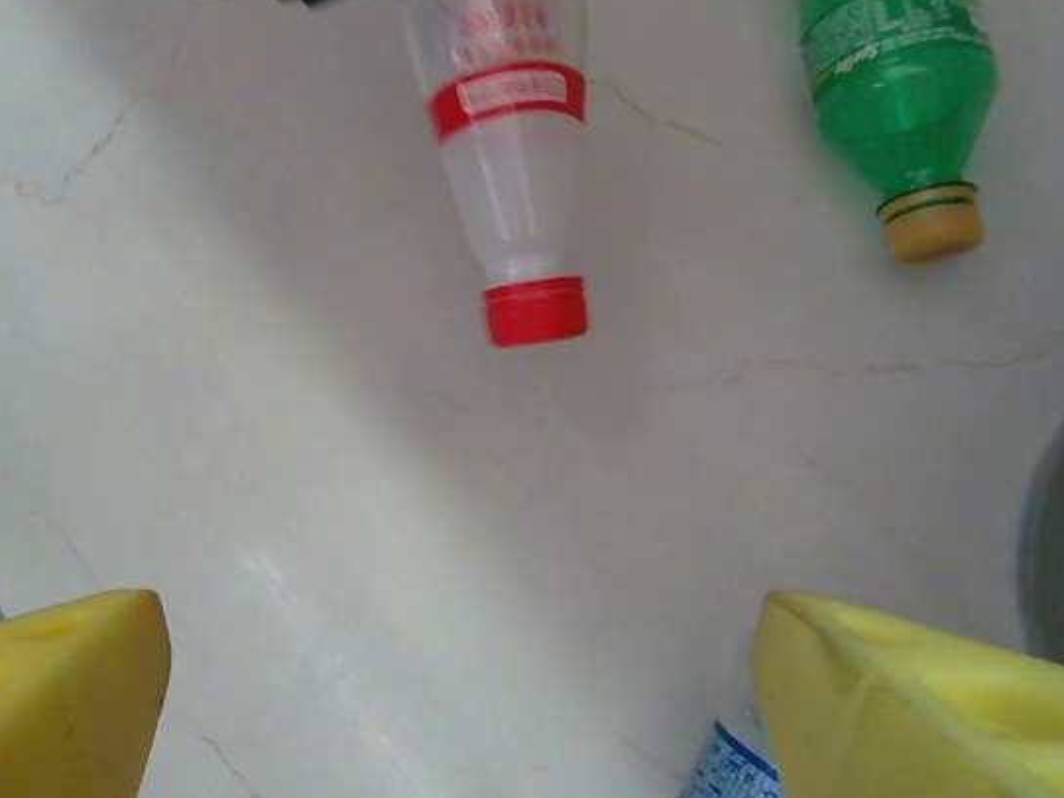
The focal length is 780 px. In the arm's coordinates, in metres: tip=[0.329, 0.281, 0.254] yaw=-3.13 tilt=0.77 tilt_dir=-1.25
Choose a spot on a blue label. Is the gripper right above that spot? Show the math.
Blue label: pixel (736, 787)
Where the gripper would land: (621, 579)
Offset right in the image ≈ 0.037 m
Offset up in the image ≈ -0.060 m
Image right, in the arm's axes = (cos(yaw), sin(yaw)) = (cos(-3.13), sin(-3.13)) = (-1.000, -0.012)
Image up, in the arm's axes = (-sin(yaw), cos(yaw)) = (0.012, -1.000)
Move = offset right × image right + offset up × image up = 0.037 × (-1.000, -0.012) + (-0.060) × (0.012, -1.000) = (-0.038, 0.060) m
Goal = tip + move = (0.329, 0.281) + (-0.038, 0.060) = (0.291, 0.341) m
Distance to move = √((-0.038)² + 0.060²) = 0.071 m
Lined up (within 0.02 m)? 0.071 ≥ 0.02, so no
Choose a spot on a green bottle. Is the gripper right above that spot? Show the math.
Green bottle: pixel (897, 50)
Where the gripper would land: (621, 579)
Offset right in the image ≈ 0.110 m
Offset up in the image ≈ 0.181 m
Image right, in the arm's axes = (cos(yaw), sin(yaw)) = (cos(-3.13), sin(-3.13)) = (-1.000, -0.012)
Image up, in the arm's axes = (-sin(yaw), cos(yaw)) = (0.012, -1.000)
Move = offset right × image right + offset up × image up = 0.110 × (-1.000, -0.012) + 0.181 × (0.012, -1.000) = (-0.108, -0.182) m
Goal = tip + move = (0.329, 0.281) + (-0.108, -0.182) = (0.221, 0.099) m
Distance to move = √((-0.108)² + (-0.182)²) = 0.212 m
Lined up (within 0.02 m)? 0.212 ≥ 0.02, so no
